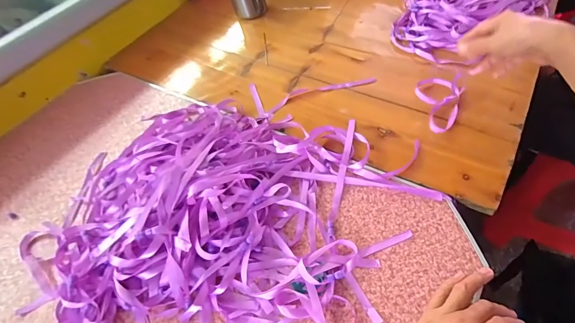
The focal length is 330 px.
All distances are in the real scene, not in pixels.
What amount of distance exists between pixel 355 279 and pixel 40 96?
697 millimetres

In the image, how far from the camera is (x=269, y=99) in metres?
0.61

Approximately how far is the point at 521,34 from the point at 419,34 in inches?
10.08

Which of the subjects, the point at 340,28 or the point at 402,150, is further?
the point at 340,28

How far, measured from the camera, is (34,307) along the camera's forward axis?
470 millimetres

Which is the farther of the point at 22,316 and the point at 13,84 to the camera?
the point at 13,84

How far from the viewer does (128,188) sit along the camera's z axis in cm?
51.9

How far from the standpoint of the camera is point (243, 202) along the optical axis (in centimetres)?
45.9

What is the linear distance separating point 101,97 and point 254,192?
415 mm

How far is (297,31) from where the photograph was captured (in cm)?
72.0

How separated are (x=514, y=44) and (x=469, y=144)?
151mm

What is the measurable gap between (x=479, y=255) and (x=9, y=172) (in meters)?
0.72

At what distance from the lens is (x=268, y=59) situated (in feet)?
2.22

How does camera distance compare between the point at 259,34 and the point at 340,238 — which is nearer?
the point at 340,238

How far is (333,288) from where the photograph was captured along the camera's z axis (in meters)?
0.40

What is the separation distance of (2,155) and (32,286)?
26.9cm

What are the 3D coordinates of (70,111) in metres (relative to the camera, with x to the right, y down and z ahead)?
(-0.402, -0.095, 0.668)

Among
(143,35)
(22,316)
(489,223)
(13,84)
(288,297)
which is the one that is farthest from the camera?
(489,223)

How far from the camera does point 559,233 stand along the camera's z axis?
0.91 meters

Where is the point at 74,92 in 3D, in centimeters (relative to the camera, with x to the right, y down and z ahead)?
(-41.7, -13.8, 70.3)

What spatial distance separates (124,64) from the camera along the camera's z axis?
2.501ft

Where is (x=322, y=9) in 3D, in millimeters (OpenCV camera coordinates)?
(84, -360, 762)

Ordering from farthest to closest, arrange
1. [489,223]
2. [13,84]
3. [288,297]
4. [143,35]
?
[489,223]
[143,35]
[13,84]
[288,297]
